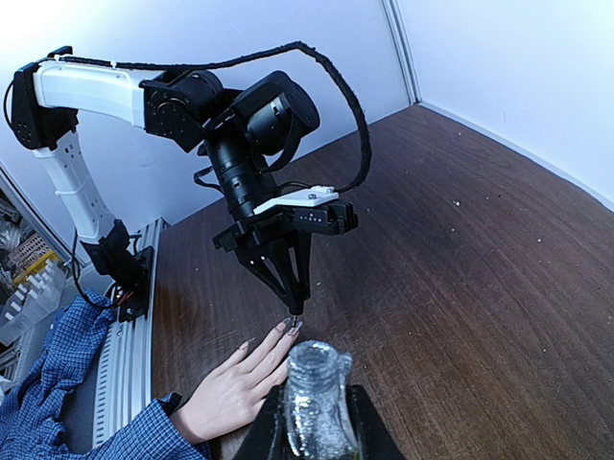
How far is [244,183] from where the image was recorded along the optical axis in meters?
0.320

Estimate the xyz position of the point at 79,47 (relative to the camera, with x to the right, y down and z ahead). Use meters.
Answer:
(-0.486, -0.378, 0.486)

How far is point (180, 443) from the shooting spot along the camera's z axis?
276mm

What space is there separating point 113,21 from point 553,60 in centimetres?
79.8

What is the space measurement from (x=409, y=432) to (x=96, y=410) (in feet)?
1.519

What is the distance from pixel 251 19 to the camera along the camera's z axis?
59.0cm

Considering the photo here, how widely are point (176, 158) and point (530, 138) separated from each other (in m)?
0.748

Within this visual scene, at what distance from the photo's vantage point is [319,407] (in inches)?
2.88

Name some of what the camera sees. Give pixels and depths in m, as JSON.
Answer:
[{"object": "open glittery polish bottle", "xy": [315, 397], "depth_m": 0.075}]

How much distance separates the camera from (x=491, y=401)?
0.819ft

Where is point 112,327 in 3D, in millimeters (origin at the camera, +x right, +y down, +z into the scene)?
(-376, 188, 518)

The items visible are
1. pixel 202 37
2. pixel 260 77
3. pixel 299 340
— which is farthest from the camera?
pixel 260 77

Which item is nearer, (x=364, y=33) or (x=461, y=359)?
(x=461, y=359)

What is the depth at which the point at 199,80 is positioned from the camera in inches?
11.56

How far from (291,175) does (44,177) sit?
0.610 metres

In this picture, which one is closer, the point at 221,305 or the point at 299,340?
the point at 299,340

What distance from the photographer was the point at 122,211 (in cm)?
72.8

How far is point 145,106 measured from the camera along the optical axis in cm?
27.9
